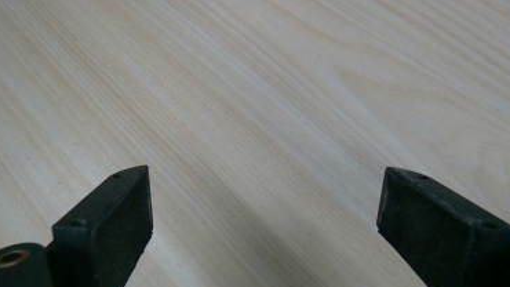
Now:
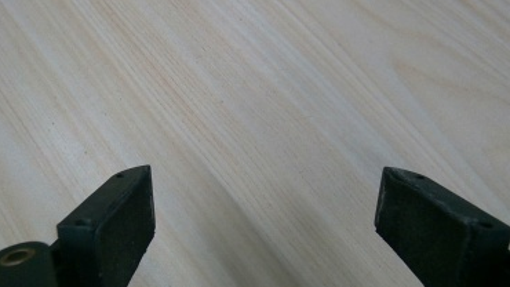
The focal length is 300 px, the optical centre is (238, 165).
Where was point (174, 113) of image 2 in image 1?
[140, 138]
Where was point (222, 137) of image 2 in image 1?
[186, 156]
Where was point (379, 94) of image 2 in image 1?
[330, 103]
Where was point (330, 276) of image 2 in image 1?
[296, 280]
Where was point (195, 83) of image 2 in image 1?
[158, 109]
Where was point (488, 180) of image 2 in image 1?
[438, 173]
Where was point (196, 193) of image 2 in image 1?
[164, 212]
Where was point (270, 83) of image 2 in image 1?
[228, 102]
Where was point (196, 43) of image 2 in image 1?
[158, 72]
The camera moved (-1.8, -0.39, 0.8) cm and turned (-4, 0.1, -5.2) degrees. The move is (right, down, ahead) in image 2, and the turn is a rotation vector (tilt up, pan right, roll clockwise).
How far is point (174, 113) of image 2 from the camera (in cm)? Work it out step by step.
Same point in image 1: (140, 138)
Lens distortion: small
Corrected for the turn = (140, 138) rotated by (4, -0.1, 5.2) degrees = (142, 108)
Shift in x = 142 - 174 = -32 px
Pixels from centre = 142 - 238 = -96 px
Depth = (focal length * move right - pixels from centre * move ahead) / shift = (300 * (-1.8) - (-96) * 0.8) / (-32) = (-540 - (-76.8)) / (-32) = -463.2 / (-32) = 14.5 cm
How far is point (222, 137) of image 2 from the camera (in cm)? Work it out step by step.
Same point in image 1: (186, 156)
Lens distortion: small
Corrected for the turn = (186, 156) rotated by (4, -0.1, 5.2) degrees = (187, 130)
Shift in x = 187 - 222 = -35 px
Pixels from centre = 187 - 238 = -51 px
Depth = (focal length * move right - pixels from centre * move ahead) / shift = (300 * (-1.8) - (-51) * 0.8) / (-35) = (-540 - (-40.8)) / (-35) = -499.2 / (-35) = 14.3 cm
